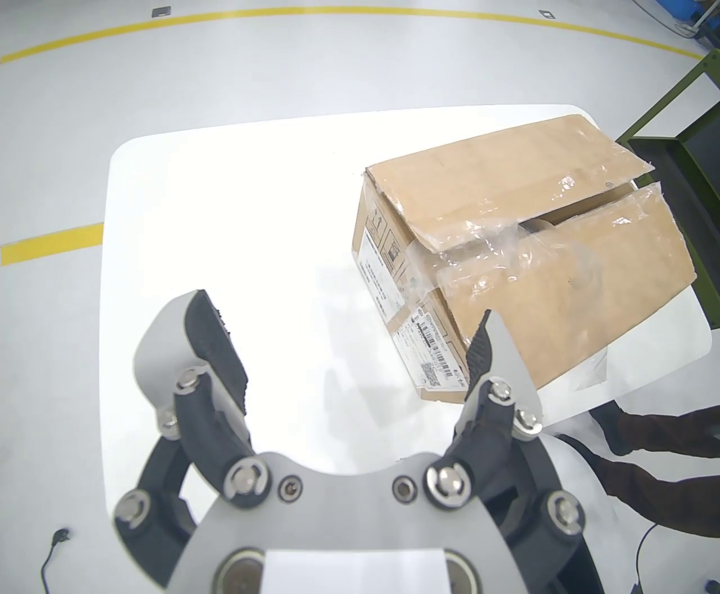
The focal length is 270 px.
**Less than 0.5 meters from the camera: is that where the spot at column 172, row 125 is?**
No.

**Estimate how far from the lens the spot at column 142, row 549 is. Report lengths in metres. Reply in plain English.**
The depth at the spot at column 142, row 549 is 0.05 meters.

**how far is the spot at column 579, row 72 from the spot at column 584, row 164 in real life
Report lengths in metres. Reply in plain English.**
A straight line from the spot at column 584, row 164 to the spot at column 579, row 72 would be 2.63 meters long.

